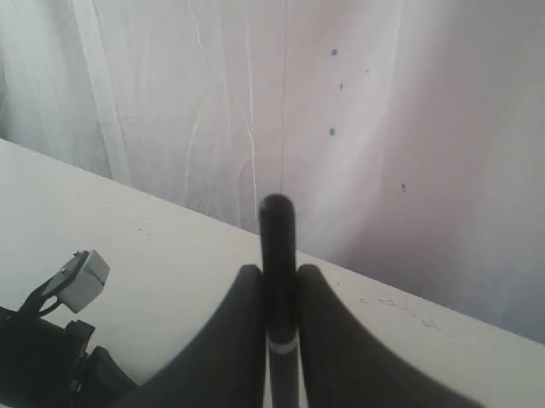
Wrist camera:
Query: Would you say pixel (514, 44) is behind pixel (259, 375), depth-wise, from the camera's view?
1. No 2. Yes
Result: 2
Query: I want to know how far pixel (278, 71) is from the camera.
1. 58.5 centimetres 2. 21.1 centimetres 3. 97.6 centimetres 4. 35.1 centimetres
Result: 1
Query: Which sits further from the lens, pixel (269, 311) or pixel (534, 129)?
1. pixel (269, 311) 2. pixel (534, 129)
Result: 2
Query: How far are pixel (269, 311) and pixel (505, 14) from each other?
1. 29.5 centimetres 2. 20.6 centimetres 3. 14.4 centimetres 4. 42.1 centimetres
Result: 4
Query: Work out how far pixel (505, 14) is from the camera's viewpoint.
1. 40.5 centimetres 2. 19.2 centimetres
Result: 1
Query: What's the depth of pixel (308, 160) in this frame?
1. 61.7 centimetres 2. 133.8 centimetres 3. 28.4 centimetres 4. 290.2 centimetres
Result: 1
